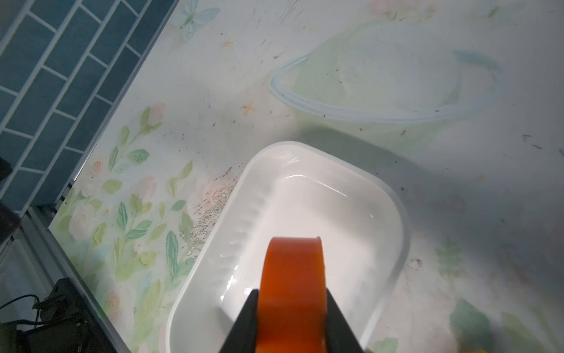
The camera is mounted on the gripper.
1. How far is the spot at <72, 156> from where the picture was taken in centimetres? Number only.
45.9
2. What depth would a depth sensor at the camera report for the spot at <208, 27> in centimetres? Number only.
38.8
3. How far back from the lens is the spot at <97, 140> in centimetres? Number only.
42.1
4. What is the distance between the spot at <455, 46> and the spot at <97, 140>, measured point to point in centimetres? Number only.
63.7
5. In terms of depth, which comes first from the camera: the spot at <455, 46> or the spot at <432, 341>?
spot at <432, 341>
6. I need to know which of the spot at <123, 30> and the spot at <349, 239> is farther from the camera.
spot at <123, 30>
7. If you measured straight from the spot at <123, 30> to the spot at <72, 156> with a ruler, what would you get in centimetres? Number only.
29.0
